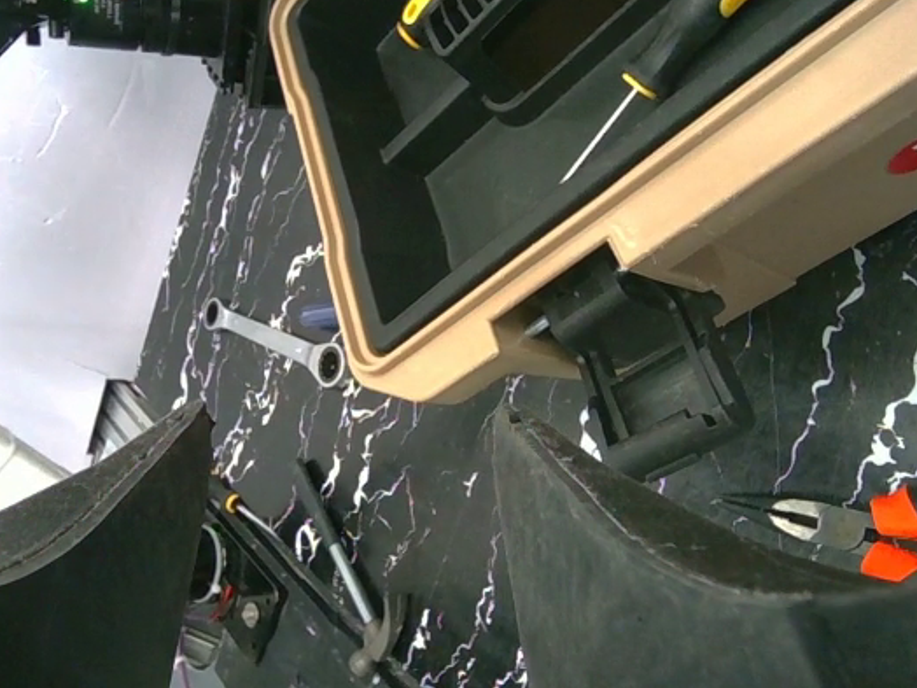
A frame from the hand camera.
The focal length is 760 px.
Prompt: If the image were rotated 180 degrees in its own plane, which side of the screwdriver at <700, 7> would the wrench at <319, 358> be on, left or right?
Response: right

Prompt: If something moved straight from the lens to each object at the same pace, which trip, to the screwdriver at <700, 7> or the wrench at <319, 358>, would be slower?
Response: the wrench

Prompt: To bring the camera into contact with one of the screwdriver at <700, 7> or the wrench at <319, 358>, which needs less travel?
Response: the screwdriver

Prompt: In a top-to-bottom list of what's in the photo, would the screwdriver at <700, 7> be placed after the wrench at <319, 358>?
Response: no

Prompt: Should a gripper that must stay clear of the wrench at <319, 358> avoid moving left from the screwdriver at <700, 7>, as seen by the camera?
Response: yes

